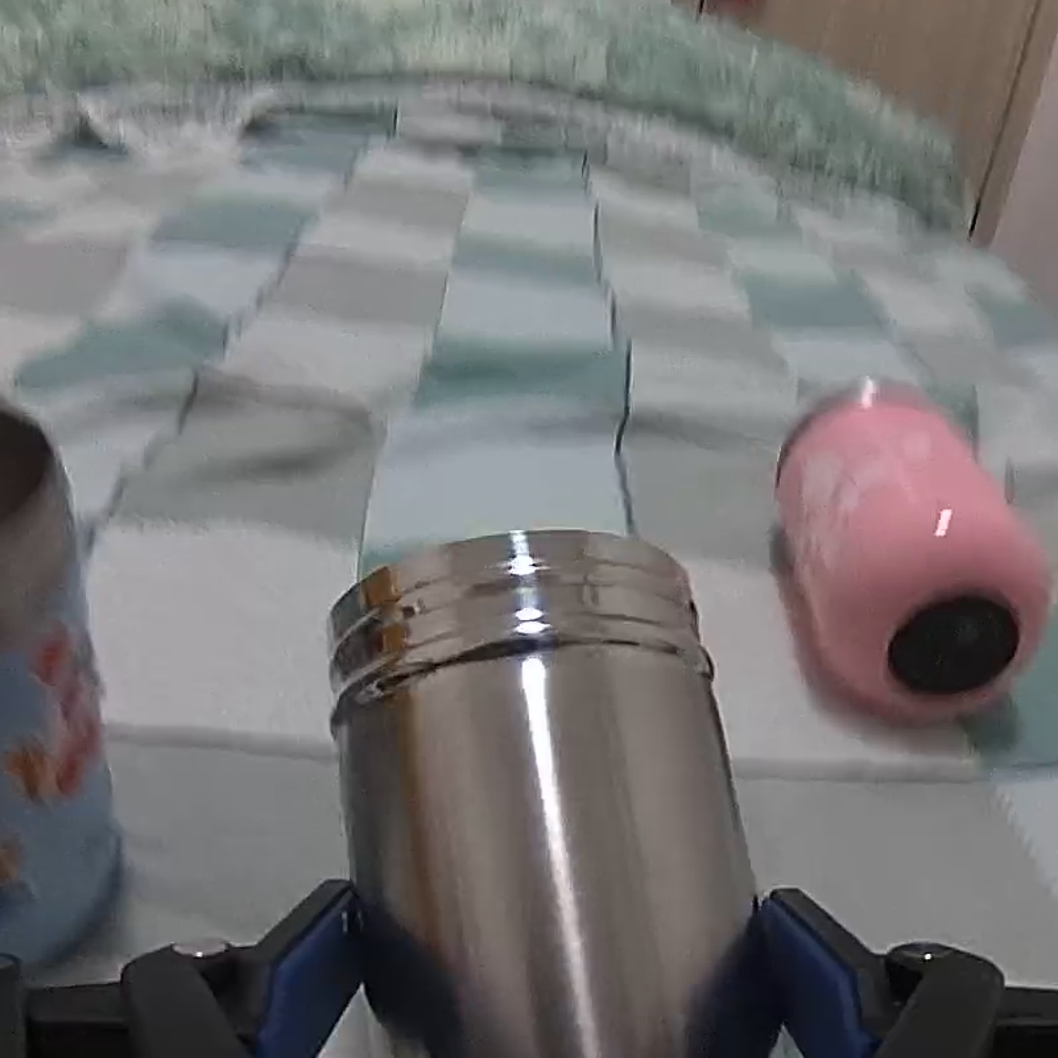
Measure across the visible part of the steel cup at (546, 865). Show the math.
Actual size ≈ 5.5 cm
Endpoints: (356, 890), (746, 839)
Size in pixels = √((746 − 356)² + (890 − 839)²) = 393 px
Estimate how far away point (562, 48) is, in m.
0.86
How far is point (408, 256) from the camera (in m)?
0.60
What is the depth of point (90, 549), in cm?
32.0
